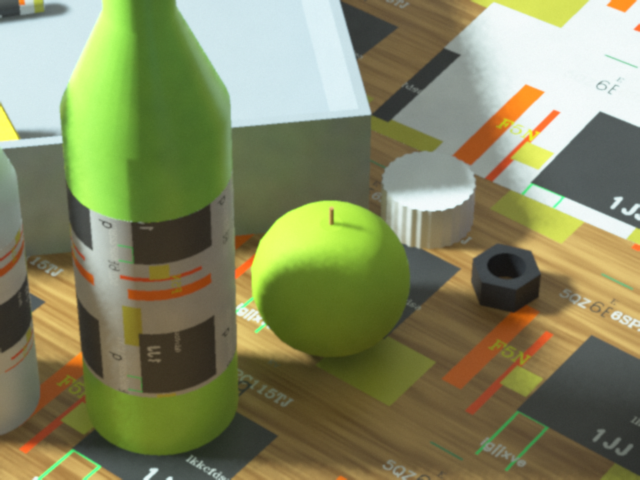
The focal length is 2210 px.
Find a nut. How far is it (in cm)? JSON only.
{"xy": [509, 267], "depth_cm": 116.8}
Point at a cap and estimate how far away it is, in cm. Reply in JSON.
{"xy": [428, 199], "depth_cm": 117.8}
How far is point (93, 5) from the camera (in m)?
1.352
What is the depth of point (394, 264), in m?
1.092
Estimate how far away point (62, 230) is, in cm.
117.5
